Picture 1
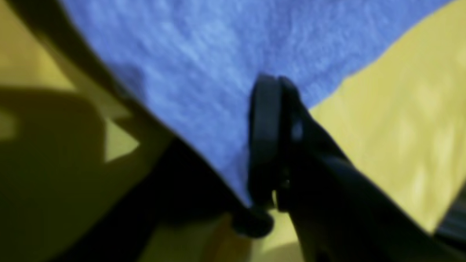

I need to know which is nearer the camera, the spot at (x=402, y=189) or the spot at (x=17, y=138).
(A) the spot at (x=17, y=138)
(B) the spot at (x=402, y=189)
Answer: (A) the spot at (x=17, y=138)
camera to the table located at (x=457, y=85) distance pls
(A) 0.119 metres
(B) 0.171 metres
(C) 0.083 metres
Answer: (B) 0.171 metres
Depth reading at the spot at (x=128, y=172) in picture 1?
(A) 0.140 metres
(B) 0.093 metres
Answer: (B) 0.093 metres
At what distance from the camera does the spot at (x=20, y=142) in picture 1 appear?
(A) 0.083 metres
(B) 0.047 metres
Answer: (A) 0.083 metres
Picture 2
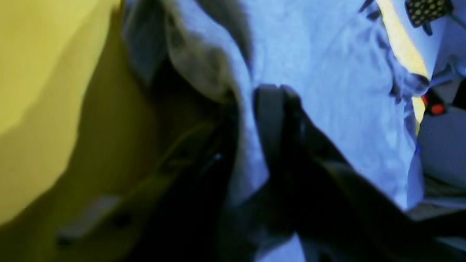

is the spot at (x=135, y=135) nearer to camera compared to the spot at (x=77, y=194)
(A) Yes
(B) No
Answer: (B) No
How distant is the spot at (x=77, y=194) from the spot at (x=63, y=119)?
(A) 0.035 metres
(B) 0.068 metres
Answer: (A) 0.035 metres
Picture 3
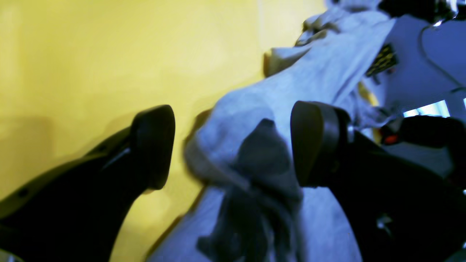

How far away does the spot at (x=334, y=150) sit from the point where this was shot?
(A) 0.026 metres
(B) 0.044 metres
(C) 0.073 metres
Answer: (C) 0.073 metres
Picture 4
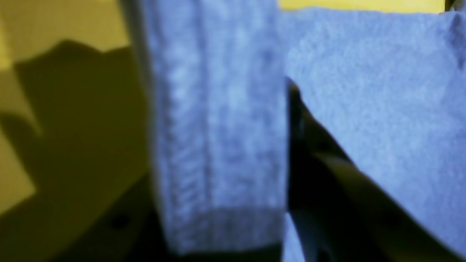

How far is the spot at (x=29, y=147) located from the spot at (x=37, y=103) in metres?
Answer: 0.015 metres.
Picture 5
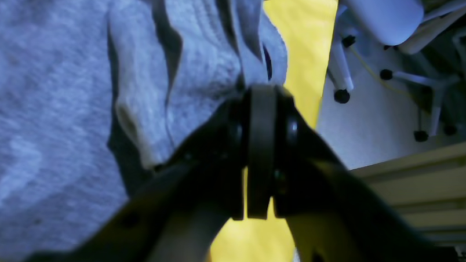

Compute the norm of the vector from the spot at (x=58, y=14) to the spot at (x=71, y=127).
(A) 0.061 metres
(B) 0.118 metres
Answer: (A) 0.061 metres
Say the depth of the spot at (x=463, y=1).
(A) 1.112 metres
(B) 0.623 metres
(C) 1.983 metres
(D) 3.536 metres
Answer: (A) 1.112 metres
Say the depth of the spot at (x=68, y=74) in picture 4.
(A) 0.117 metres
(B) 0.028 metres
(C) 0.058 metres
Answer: (A) 0.117 metres
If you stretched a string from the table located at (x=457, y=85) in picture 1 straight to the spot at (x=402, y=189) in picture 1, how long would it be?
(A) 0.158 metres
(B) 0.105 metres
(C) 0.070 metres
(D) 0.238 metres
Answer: (C) 0.070 metres
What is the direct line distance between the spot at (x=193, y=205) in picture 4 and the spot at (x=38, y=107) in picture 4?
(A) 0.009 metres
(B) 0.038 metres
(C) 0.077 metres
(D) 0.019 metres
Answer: (C) 0.077 metres
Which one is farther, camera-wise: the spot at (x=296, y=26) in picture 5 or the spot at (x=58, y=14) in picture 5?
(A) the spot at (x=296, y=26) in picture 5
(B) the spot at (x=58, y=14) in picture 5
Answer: (A) the spot at (x=296, y=26) in picture 5
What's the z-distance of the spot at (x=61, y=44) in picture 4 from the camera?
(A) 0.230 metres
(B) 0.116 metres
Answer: (B) 0.116 metres
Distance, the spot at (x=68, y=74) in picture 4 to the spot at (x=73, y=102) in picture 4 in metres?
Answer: 0.011 metres.
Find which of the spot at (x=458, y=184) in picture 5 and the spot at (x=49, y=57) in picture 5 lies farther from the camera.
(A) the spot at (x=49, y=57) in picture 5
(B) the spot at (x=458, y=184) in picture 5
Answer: (B) the spot at (x=458, y=184) in picture 5
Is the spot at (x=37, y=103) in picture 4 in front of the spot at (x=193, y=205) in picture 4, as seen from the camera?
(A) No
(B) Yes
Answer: (A) No
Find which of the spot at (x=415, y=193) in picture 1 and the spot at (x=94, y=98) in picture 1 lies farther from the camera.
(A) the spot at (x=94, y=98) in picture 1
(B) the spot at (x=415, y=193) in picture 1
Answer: (B) the spot at (x=415, y=193) in picture 1
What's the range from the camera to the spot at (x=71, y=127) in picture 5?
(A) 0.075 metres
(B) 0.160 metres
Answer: (B) 0.160 metres
